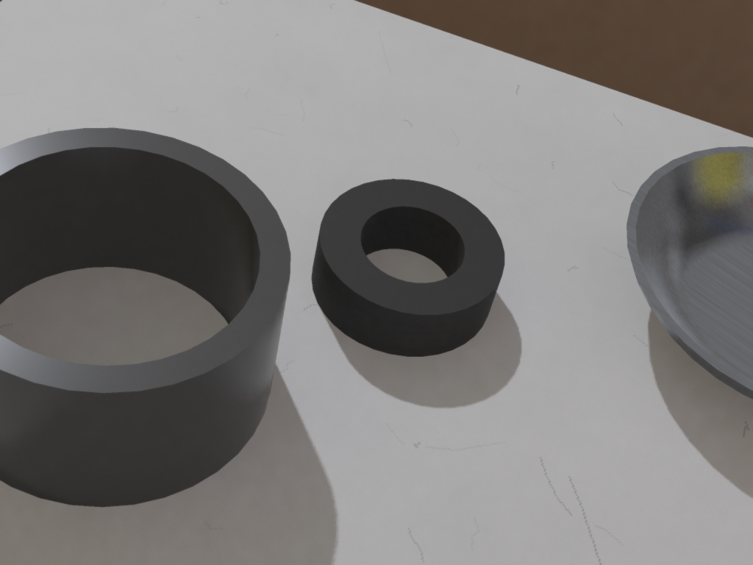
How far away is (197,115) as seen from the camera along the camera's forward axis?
431 millimetres

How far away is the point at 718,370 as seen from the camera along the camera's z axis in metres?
0.356

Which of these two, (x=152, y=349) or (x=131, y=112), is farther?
(x=131, y=112)

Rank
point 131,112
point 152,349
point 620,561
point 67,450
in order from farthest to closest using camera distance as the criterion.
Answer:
point 131,112 > point 152,349 > point 620,561 > point 67,450

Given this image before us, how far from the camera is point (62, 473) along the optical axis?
0.311 metres

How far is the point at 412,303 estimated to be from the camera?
36.2 cm

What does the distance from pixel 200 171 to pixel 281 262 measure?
1.52 inches

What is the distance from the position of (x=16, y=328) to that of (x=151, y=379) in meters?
0.082

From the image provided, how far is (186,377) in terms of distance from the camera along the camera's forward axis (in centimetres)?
29.4

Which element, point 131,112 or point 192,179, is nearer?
point 192,179

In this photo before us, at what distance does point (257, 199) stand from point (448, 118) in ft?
0.435

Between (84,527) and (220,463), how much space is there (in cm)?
3.9

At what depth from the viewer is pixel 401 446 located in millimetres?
350

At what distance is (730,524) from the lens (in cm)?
35.1

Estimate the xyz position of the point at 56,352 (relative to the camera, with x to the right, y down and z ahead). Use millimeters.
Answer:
(-90, 20, 353)

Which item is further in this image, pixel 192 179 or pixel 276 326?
pixel 192 179

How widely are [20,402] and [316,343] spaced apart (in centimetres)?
10.2

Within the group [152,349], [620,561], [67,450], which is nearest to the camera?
[67,450]

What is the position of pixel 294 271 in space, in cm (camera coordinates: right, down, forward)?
(-2.5, -0.4, 38.9)

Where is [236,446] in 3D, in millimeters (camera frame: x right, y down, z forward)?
(-37, 44, 335)

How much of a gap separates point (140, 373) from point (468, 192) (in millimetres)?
168

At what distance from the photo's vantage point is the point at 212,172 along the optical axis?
34.3 cm

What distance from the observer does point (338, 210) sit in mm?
383
